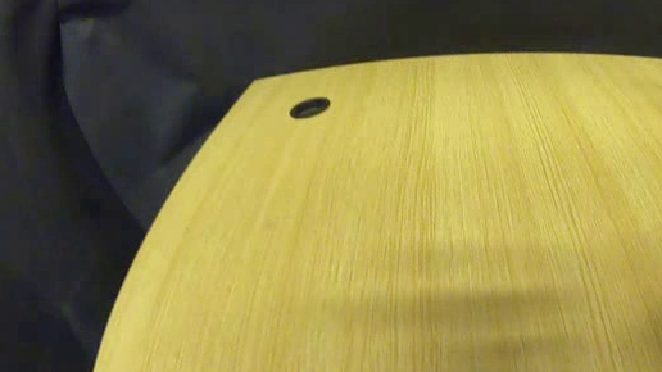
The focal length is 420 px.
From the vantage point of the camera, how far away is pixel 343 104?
1.475 ft

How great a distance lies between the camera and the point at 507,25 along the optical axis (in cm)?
44.3

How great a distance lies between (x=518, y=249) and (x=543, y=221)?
0.03m

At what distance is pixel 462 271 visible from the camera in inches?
9.15

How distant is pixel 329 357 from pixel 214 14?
485 mm

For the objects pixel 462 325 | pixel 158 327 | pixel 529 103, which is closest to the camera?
pixel 462 325

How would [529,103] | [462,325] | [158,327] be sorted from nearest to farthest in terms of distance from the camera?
[462,325]
[158,327]
[529,103]

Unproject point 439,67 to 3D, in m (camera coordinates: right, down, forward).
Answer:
(0.123, -0.168, 0.473)

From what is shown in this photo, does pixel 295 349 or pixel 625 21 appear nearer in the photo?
pixel 295 349

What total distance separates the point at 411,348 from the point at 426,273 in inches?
2.22

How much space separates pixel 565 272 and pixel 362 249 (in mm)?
134

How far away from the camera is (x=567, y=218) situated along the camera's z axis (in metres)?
0.24

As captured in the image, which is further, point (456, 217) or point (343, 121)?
point (343, 121)

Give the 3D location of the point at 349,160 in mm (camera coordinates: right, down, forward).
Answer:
(16, -25, 358)

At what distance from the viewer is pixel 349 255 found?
0.887 feet

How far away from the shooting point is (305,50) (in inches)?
20.70

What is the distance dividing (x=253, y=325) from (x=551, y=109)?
33.8 cm

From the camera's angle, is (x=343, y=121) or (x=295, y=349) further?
(x=343, y=121)

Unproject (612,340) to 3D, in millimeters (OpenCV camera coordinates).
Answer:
(144, 94, 162)

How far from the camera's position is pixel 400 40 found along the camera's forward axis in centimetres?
49.6

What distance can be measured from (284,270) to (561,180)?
0.712 ft

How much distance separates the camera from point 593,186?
25.4cm

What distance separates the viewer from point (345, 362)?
208mm
